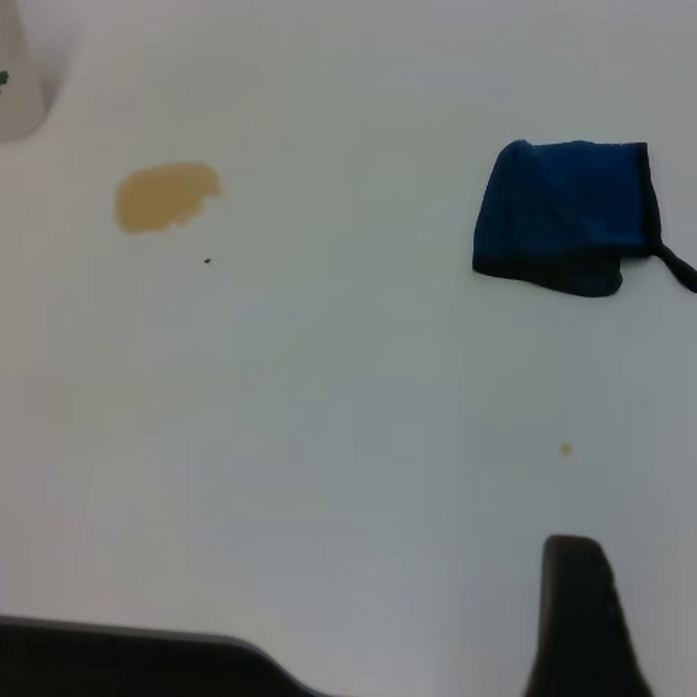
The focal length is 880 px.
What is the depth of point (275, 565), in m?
0.477
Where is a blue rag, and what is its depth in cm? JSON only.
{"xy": [568, 209], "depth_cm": 60.3}
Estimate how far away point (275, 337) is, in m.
0.558
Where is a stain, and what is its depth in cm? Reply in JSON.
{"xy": [159, 196], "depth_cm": 62.3}
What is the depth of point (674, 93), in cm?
68.1
